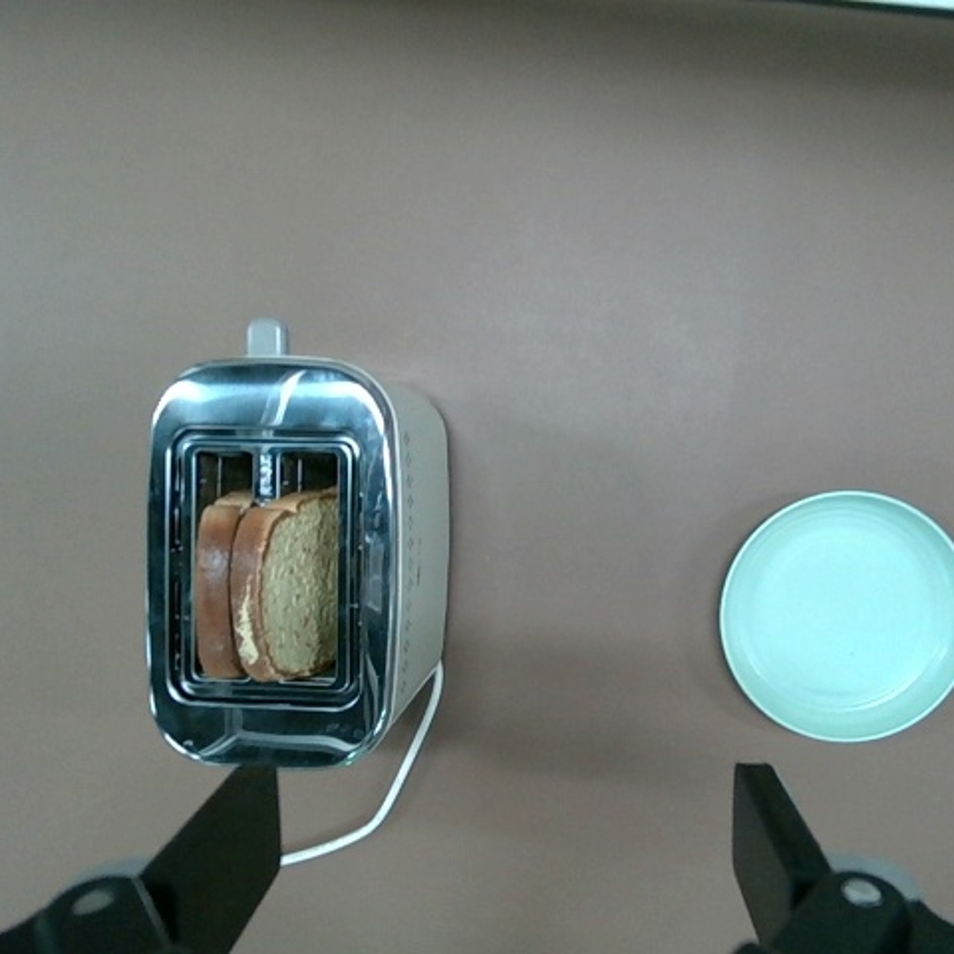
Someone who gets it right says the chrome two-slot toaster is on which side of the gripper in the camera view, right or left? Answer: left
Seen from the wrist camera, if the arm fetches the chrome two-slot toaster and brings it back to the gripper's starting point, is the trip back a move to the left? Answer: no
